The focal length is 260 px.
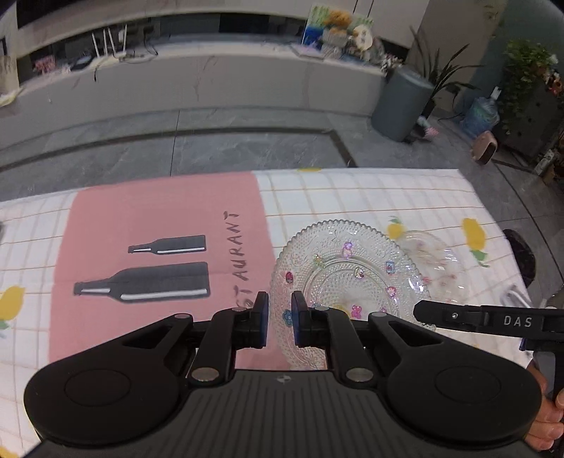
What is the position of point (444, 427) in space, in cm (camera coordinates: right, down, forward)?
(3.3, 3.9, 3.5)

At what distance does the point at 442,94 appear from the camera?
1627 millimetres

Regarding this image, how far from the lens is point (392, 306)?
20.0 centimetres

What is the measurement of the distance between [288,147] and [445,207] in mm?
792

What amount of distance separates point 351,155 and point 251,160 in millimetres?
472

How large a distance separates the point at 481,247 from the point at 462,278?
0.117 meters

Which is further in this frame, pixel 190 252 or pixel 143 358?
pixel 190 252

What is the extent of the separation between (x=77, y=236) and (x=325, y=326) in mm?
347

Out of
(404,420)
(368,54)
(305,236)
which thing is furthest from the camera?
(368,54)

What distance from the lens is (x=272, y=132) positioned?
3.771 ft

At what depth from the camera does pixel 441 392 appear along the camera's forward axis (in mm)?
46

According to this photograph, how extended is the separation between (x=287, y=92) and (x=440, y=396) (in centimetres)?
141.3

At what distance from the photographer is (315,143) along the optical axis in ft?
3.795

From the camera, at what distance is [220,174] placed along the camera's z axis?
1.272 ft

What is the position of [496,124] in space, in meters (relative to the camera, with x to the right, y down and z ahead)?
(1.919, -0.997, 1.613)

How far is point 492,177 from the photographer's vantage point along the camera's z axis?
4.837ft

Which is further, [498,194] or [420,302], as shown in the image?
[498,194]

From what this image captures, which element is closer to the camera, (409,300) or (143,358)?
(143,358)

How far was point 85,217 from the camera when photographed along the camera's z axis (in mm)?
296

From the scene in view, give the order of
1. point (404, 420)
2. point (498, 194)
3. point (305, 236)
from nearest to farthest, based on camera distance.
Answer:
point (404, 420), point (305, 236), point (498, 194)

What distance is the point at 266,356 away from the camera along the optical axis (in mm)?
251

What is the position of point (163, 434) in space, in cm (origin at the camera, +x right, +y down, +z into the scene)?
(-2.4, 3.9, 3.7)

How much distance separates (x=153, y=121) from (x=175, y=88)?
192mm
